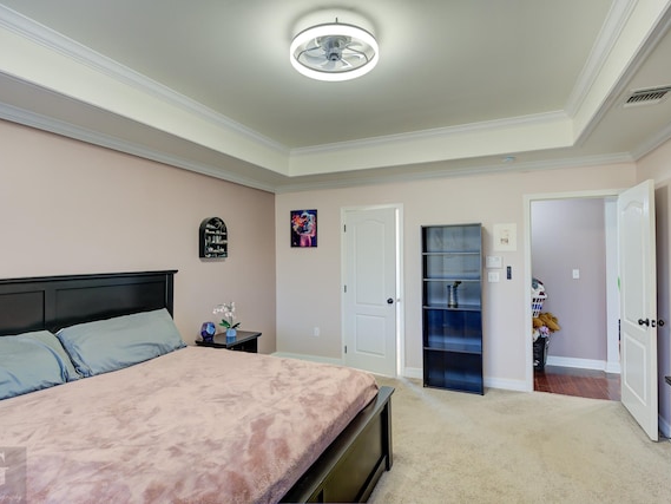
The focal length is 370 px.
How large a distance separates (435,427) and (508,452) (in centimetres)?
59

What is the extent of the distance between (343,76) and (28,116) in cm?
212

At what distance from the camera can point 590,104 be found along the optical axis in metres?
2.74

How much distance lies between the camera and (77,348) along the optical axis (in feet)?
8.13

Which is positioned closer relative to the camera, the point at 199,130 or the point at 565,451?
the point at 565,451

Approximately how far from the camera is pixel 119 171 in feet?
10.4

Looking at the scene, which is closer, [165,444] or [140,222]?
[165,444]

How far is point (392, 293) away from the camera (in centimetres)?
454

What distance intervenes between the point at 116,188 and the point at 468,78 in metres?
2.93

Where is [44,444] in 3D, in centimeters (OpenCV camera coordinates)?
(-117, 77, 151)

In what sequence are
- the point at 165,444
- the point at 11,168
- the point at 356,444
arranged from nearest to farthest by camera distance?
the point at 165,444
the point at 356,444
the point at 11,168

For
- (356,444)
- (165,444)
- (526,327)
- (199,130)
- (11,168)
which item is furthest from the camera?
(526,327)

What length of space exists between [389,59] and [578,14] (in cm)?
106

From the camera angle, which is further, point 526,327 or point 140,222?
point 526,327

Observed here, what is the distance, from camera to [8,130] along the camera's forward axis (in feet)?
8.11

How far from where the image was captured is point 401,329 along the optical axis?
4519 millimetres

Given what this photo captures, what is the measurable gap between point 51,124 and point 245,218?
225 cm

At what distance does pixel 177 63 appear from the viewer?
8.28 ft

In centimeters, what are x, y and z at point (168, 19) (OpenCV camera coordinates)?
(-93, -129, 208)

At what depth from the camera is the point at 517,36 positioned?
2229mm

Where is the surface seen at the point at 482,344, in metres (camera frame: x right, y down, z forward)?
(1.61, 1.00, 4.08)

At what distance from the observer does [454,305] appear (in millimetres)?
4204

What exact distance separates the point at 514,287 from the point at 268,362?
281 cm
